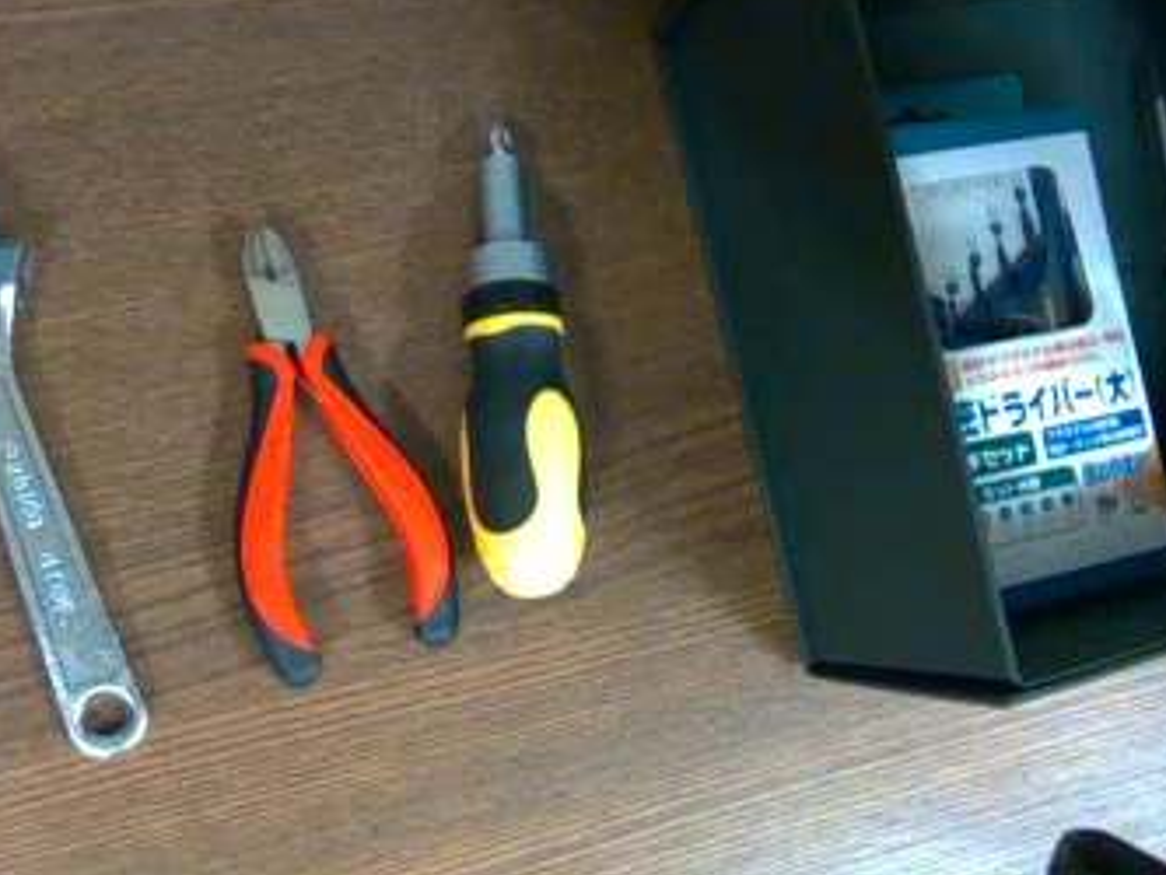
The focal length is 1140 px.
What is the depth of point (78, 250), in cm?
27.8
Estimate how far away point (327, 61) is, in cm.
29.5
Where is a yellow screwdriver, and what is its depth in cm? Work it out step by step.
Location: (519, 414)
Opposite edges: (512, 148), (528, 595)
Span in pixels = sqrt((528 - 512)^2 + (595 - 148)^2) = 447 px
True span: about 11.4 cm
Depth = focal length * true span / span in pixels = 1140 * 11.4 / 447 = 29.1 cm
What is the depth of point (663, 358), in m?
0.31
